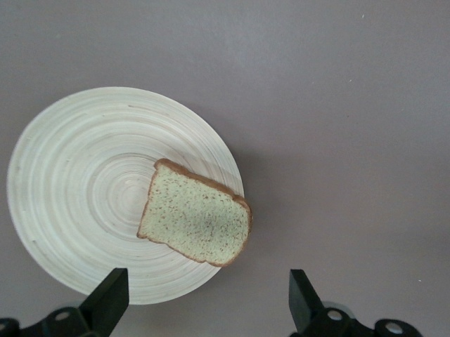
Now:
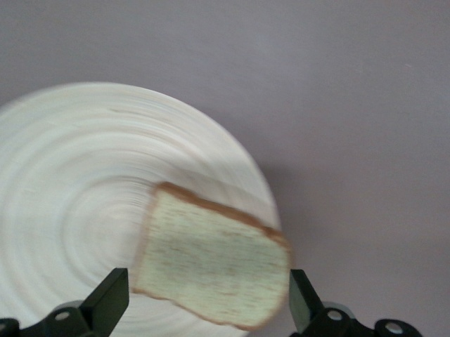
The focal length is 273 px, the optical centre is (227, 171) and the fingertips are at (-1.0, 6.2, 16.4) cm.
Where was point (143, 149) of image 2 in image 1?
[149, 134]
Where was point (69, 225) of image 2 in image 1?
[94, 186]
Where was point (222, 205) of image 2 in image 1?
[204, 177]
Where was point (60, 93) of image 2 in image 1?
[93, 92]
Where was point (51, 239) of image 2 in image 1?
[81, 196]
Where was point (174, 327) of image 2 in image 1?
[167, 264]
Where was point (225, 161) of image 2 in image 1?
[208, 145]
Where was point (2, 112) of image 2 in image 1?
[51, 104]
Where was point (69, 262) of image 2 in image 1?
[94, 214]
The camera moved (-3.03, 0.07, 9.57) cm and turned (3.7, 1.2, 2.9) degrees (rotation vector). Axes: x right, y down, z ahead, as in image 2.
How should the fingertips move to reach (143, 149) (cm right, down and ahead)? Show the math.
Match in image 1: (149, 134)
Lens distortion: small
Without the rotation = (149, 134) rotated by (-3.7, -1.2, -2.9) degrees = (142, 156)
Parallax in y = 156 − 149 = 7 px, too small to triangulate
Depth ≈ 24.7 cm
Right of the camera = (x − centre x) × depth ÷ focal length = (143 − 227) × 24.7 ÷ 273 = -7.6 cm
Down from the camera = (y − centre y) × depth ÷ focal length = (149 − 171) × 24.7 ÷ 273 = -2.0 cm
From the fingertips = (right, down, depth) − fingertips = (-7.6, -2.0, 24.7) − (-1.0, 6.2, 16.4) = (-6.6, -8.2, 8.3) cm
Between the fingers? no
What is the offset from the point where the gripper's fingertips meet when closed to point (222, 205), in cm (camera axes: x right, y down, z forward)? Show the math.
Match in image 1: (204, 177)
Lens distortion: small
Without the rotation = (204, 177) rotated by (-3.7, -1.2, -2.9) degrees = (199, 196)
Parallax in x = 199 − 222 = -23 px
Pixels from centre = 199 − 227 = -28 px
Depth = (focal length × move right − pixels from centre × move ahead) ÷ parallax = (273 × (-3.03) − (-28) × 9.57) ÷ (-23) = (-827.19 − (-267.96)) ÷ (-23) = -559.23 ÷ (-23) = 24.3 cm
Right of the camera = (x − centre x) × depth ÷ focal length = (222 − 227) × 24.3 ÷ 273 = -0.4 cm
Down from the camera = (y − centre y) × depth ÷ focal length = (205 − 171) × 24.3 ÷ 273 = 3.0 cm
From the fingertips = (right, down, depth) − fingertips = (-0.4, 3.0, 24.3) − (-1.0, 6.2, 16.4) = (0.6, -3.2, 7.9) cm
Between the fingers? no
